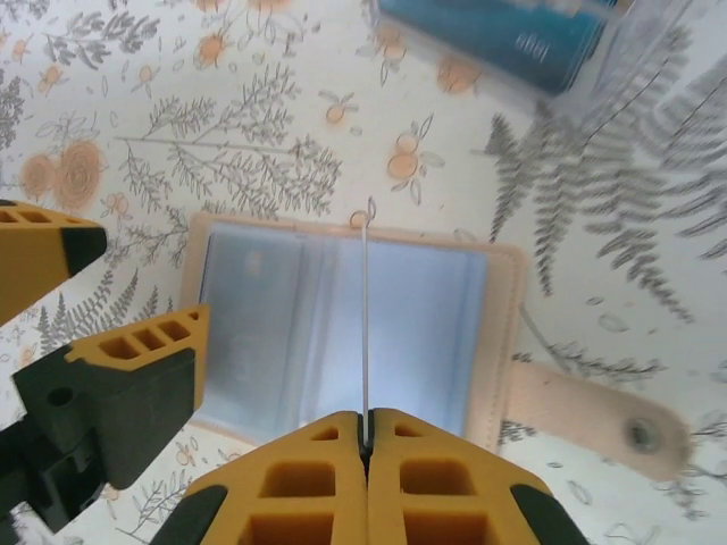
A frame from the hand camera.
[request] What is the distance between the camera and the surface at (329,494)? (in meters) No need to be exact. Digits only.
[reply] 0.07
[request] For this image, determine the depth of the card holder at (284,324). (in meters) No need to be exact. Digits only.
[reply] 0.21
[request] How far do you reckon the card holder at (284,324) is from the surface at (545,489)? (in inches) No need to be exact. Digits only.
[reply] 6
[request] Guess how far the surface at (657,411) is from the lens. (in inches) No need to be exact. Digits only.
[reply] 6
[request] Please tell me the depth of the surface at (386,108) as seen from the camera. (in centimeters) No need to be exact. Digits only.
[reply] 19
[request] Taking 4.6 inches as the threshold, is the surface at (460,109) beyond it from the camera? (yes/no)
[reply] yes
